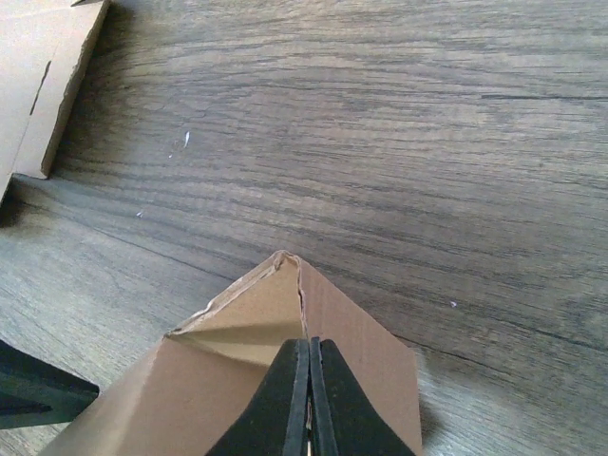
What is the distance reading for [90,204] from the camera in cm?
29.4

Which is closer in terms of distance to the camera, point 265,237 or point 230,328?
point 230,328

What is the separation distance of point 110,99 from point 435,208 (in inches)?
11.17

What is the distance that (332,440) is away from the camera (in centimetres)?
5.4

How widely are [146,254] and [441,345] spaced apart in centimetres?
19.5

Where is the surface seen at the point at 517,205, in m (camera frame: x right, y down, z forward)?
(0.096, -0.010, 0.164)

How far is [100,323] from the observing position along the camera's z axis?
0.851 feet

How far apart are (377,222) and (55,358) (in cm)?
25.6

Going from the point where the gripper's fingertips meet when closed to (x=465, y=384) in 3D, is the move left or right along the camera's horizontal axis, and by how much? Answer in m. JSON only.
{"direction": "right", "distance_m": 0.068}

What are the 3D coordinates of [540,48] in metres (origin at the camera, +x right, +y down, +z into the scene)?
(0.113, -0.085, 0.174)

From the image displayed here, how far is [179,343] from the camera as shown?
0.125 metres

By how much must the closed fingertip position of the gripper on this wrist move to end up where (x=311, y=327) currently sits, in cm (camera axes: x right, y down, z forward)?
(0.1, -0.6, 1.1)

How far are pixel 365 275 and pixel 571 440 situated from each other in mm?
102

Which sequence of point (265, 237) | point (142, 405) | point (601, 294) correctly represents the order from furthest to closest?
point (265, 237) > point (601, 294) > point (142, 405)

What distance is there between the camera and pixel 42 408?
0.427 ft

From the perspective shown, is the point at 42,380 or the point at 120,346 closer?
the point at 42,380

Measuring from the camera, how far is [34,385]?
0.396 feet

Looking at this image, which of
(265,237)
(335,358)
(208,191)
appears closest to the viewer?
(335,358)

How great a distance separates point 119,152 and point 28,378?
21.2 cm

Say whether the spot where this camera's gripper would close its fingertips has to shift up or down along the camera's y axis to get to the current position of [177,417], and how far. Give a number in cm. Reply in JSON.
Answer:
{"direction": "down", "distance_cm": 2.3}

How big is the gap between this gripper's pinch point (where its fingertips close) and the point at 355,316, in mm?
39

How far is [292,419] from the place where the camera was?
6.1 centimetres

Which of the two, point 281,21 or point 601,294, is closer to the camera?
point 601,294

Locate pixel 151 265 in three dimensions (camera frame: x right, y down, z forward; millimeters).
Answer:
(-102, 25, 251)

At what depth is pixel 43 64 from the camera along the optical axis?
1.229 ft

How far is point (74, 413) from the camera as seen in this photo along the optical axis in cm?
13.3

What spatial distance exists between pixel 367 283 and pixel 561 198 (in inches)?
3.66
